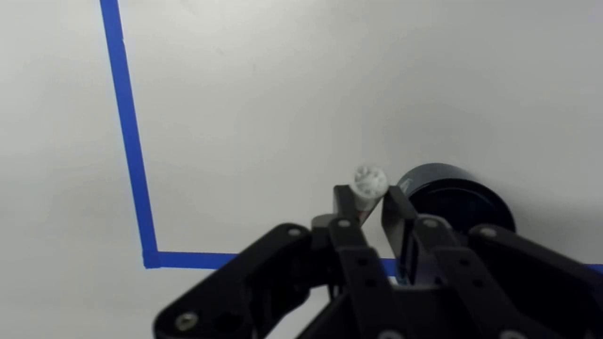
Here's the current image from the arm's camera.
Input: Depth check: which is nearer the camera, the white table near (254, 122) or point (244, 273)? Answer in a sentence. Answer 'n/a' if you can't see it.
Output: Out of the white table near (254, 122) and point (244, 273), closest to the camera is point (244, 273).
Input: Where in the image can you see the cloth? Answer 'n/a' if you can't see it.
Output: n/a
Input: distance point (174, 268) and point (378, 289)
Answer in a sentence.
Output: Taking depth into account, point (174, 268) and point (378, 289) are 458 millimetres apart.
